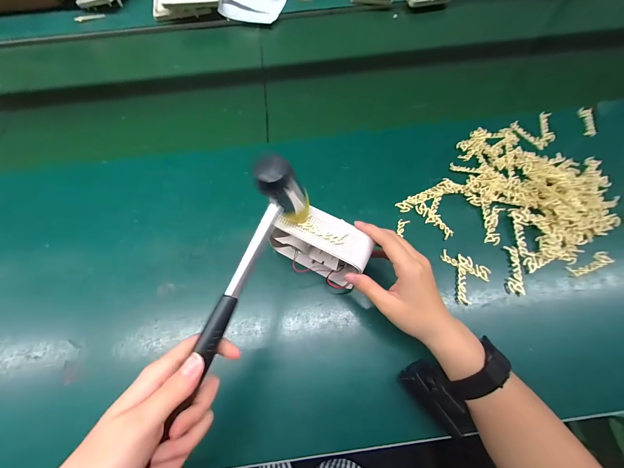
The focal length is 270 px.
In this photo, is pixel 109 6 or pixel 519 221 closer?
pixel 519 221

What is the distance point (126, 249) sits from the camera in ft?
1.279

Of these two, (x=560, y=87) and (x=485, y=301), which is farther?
(x=560, y=87)

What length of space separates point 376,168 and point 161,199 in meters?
0.345

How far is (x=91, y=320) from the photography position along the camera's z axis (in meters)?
0.350

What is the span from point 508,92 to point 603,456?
570 millimetres

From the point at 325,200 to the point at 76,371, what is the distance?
38.8 cm

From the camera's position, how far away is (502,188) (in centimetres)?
39.8

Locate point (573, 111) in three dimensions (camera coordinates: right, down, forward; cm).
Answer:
(46.5, -21.8, 47.6)

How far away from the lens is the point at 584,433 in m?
0.344

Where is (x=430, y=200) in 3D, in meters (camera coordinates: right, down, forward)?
(0.178, -0.051, 0.404)

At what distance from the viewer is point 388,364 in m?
0.316

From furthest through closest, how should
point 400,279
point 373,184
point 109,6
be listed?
point 109,6, point 373,184, point 400,279

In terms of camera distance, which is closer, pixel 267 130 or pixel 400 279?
pixel 400 279

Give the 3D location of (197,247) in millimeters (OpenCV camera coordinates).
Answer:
(-166, 20, 390)

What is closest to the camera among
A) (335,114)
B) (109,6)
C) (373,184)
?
(373,184)

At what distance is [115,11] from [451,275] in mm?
962

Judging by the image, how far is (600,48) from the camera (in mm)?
529

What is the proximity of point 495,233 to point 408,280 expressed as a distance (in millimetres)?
208

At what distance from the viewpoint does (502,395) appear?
0.864ft

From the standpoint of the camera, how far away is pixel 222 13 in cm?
63.1

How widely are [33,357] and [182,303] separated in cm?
18.1

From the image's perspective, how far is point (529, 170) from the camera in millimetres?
413
